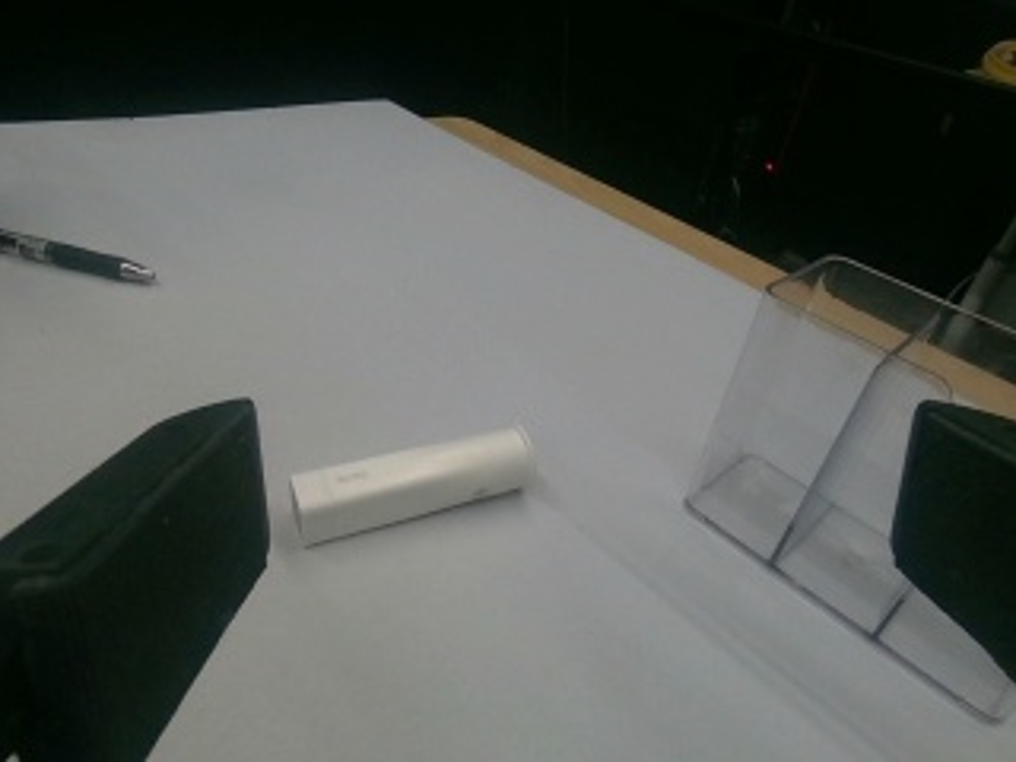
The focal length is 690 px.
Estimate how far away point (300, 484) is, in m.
0.237
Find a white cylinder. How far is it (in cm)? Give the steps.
Position in the image: (379, 490)
Opposite edges: (297, 511), (531, 452)
Apparent size = √((531 - 297)² + (511 - 452)²) = 241 px
Physical size ≈ 8.9 cm
Depth = focal length · physical size / apparent size = 690 · 8.9 / 241 = 25.5 cm
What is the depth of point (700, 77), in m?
1.608
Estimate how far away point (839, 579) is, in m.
0.243
